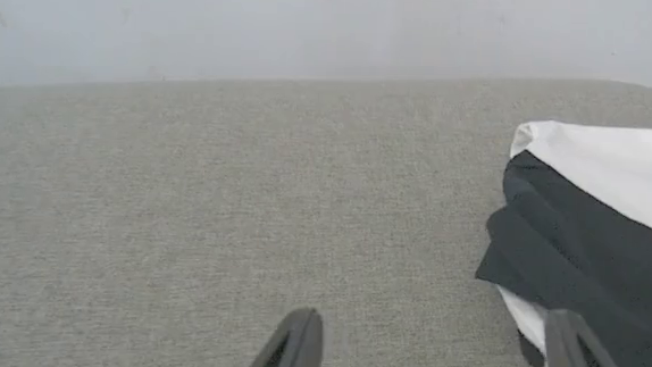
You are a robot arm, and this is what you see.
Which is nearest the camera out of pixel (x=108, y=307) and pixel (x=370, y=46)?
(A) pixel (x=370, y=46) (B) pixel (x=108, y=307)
B
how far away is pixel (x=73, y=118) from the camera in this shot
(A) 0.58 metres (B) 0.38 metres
B
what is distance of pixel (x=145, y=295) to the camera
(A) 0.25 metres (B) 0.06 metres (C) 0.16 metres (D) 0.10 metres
A
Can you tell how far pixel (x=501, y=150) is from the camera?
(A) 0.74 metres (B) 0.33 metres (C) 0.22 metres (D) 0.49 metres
B
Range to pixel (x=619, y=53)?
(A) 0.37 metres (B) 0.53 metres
B
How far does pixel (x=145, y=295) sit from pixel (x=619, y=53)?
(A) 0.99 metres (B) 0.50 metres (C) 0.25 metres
B
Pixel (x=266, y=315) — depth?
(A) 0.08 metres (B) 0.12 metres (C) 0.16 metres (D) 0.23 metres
D
